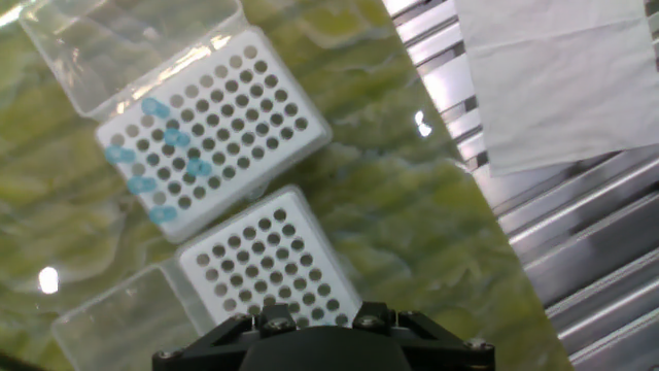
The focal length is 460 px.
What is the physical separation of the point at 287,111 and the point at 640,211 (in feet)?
0.889

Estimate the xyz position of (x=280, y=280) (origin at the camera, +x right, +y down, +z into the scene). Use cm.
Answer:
(-3.1, 6.0, 28.1)

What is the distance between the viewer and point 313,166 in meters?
0.335

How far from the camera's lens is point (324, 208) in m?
0.335

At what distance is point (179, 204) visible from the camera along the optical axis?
0.275 metres

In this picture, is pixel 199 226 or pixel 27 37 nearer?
pixel 199 226

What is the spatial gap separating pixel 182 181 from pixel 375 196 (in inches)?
5.31

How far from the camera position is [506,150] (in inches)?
13.44

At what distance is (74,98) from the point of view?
0.329 m

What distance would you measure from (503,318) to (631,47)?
0.724 feet

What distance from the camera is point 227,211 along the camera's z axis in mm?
307

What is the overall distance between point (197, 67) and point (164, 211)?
8.7 centimetres

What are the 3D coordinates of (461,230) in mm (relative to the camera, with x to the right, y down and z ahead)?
(94, 36, 338)

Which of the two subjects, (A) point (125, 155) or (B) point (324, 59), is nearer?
(A) point (125, 155)

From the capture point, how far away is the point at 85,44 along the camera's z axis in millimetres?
330

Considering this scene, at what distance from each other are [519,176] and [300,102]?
0.175 m

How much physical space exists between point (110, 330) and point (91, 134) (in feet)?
0.454

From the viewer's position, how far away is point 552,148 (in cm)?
34.3

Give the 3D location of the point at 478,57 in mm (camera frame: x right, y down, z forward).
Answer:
(106, -91, 341)

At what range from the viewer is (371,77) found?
33.7cm

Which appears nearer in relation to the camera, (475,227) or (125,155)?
(125,155)
